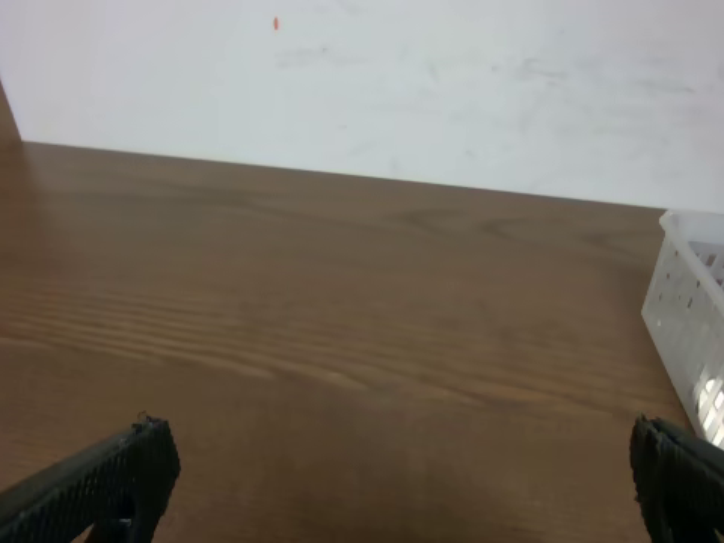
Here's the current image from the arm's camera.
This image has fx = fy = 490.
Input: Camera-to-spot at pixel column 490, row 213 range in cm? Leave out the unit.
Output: 54.2
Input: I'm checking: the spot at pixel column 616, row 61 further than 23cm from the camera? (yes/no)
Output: yes
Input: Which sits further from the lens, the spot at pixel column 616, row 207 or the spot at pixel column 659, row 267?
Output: spot at pixel column 616, row 207
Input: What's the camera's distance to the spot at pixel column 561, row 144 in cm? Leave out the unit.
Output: 54.6
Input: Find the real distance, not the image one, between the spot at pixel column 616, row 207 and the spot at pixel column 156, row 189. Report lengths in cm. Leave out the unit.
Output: 53.5
